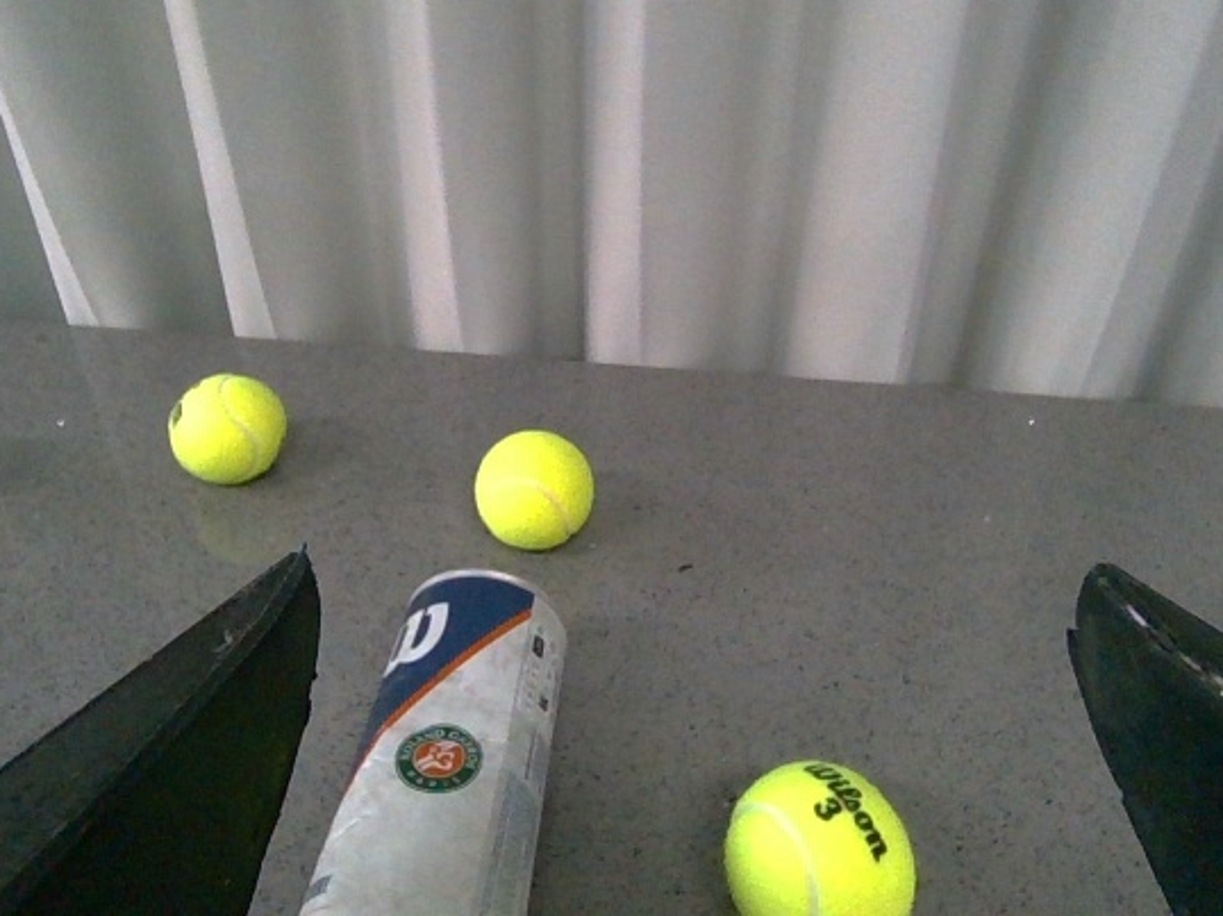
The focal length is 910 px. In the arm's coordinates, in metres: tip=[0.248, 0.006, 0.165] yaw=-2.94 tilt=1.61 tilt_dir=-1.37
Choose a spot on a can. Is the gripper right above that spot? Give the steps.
Can: pixel (433, 835)
Where the gripper would land: below the image
Gap right in the image ≈ -0.069 m
Gap up in the image ≈ 0.112 m
Image right, in the arm's axes = (cos(yaw), sin(yaw)) = (cos(-2.94), sin(-2.94)) = (-0.980, -0.200)
Image up, in the arm's axes = (-sin(yaw), cos(yaw)) = (0.200, -0.980)
Move = gap right × image right + gap up × image up = -0.069 × (-0.980, -0.200) + 0.112 × (0.200, -0.980) = (0.090, -0.096) m
Goal = tip + move = (0.248, 0.006) + (0.090, -0.096) = (0.338, -0.090) m
Distance to move = √(0.090² + (-0.096)²) = 0.132 m
Lined up (within 0.02 m)? 0.132 ≥ 0.02, so no
